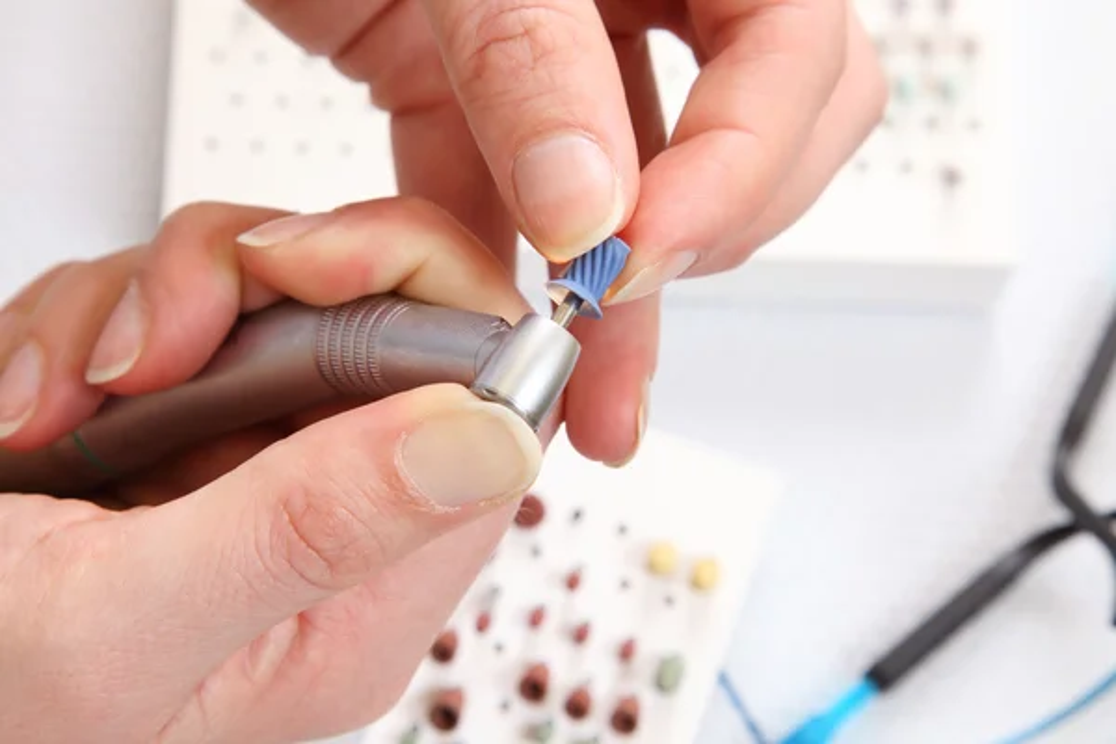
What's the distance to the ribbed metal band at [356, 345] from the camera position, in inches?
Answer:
Approximately 8.4 in.
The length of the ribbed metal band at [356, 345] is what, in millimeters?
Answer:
Approximately 13 mm.
